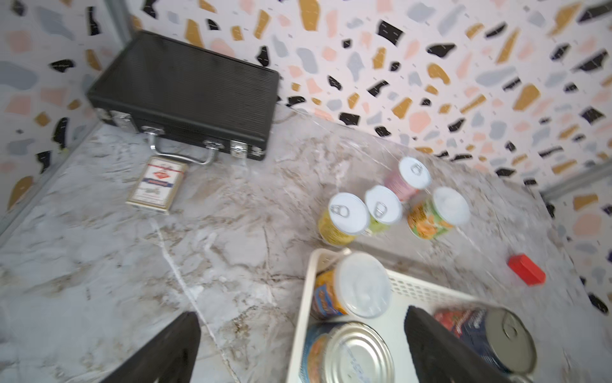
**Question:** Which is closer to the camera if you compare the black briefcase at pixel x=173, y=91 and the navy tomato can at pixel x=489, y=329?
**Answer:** navy tomato can

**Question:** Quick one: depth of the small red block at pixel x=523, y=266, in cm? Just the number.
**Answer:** 46.1

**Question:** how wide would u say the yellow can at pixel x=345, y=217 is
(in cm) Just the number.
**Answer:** 9.4

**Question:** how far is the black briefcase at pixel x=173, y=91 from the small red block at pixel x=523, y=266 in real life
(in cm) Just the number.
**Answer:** 78.2

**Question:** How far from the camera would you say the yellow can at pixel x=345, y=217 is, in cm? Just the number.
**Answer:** 36.3

